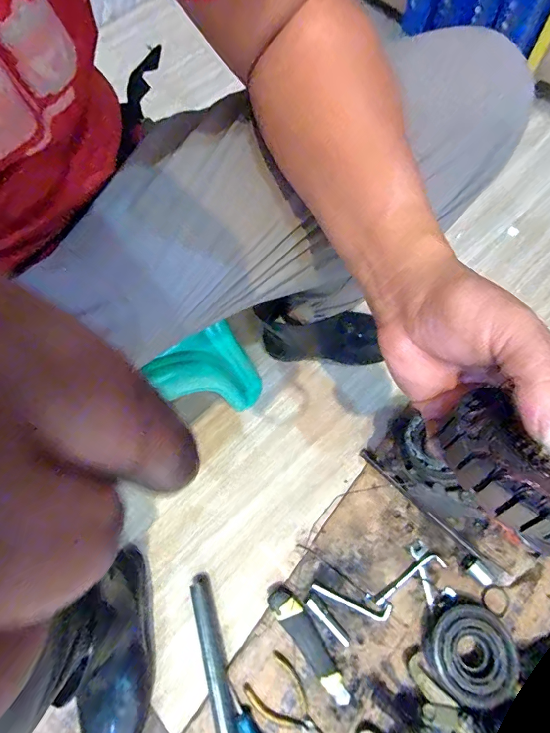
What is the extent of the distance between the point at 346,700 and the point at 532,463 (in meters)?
0.524

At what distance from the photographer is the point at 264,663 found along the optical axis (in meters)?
0.545

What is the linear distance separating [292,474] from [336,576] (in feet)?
0.542

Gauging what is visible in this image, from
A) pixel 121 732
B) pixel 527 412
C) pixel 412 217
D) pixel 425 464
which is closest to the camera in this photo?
pixel 527 412

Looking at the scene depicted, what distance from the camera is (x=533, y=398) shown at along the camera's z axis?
0.164 metres

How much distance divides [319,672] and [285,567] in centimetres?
13.7

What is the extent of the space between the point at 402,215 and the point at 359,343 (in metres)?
0.475

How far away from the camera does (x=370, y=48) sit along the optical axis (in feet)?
0.847

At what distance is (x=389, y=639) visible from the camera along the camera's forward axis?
0.535m

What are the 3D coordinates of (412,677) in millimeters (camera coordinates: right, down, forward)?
(186, 422, 511)

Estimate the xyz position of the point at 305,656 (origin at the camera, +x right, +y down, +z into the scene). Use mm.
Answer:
(43, 403, 528)

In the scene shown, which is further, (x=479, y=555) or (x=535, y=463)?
(x=479, y=555)

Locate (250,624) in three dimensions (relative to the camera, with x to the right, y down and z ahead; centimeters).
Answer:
(-3.7, 38.4, 56.8)

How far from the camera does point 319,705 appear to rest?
512 millimetres

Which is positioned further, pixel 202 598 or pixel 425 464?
pixel 202 598

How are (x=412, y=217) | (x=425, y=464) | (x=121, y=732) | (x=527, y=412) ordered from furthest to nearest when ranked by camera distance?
(x=121, y=732), (x=425, y=464), (x=412, y=217), (x=527, y=412)

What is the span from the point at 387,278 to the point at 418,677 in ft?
1.844

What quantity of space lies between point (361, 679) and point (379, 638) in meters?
0.055

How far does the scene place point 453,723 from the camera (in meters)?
0.478

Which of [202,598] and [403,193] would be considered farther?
[202,598]

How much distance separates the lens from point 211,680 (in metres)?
0.513

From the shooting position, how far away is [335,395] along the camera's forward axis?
687mm

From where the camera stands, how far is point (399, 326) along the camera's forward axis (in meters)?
0.222
